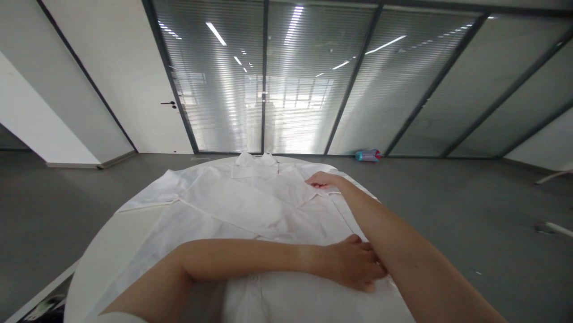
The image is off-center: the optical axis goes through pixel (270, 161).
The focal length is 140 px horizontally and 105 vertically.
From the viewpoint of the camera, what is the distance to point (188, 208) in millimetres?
411

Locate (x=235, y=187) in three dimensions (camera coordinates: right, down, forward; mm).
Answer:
(-123, 120, 500)

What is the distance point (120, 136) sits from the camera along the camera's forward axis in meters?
2.206

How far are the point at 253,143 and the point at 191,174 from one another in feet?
13.105

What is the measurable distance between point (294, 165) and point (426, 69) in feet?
8.505

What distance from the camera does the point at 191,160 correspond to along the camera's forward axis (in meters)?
2.053

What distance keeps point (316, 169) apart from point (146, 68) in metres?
2.372

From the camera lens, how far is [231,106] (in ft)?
11.551

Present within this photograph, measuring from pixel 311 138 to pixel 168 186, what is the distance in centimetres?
296.2

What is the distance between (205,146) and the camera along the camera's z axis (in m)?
3.767

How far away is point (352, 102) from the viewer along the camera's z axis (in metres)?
1.940

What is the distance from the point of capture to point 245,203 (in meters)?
0.426

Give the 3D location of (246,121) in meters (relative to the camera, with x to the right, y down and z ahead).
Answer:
(-0.743, -1.656, 4.451)

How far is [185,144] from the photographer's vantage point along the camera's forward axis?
229.7cm

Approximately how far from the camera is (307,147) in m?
3.100

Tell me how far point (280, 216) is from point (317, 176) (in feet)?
0.681

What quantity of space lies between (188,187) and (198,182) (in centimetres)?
3.8

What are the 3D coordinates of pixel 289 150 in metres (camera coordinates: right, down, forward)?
(0.458, -0.361, 3.389)
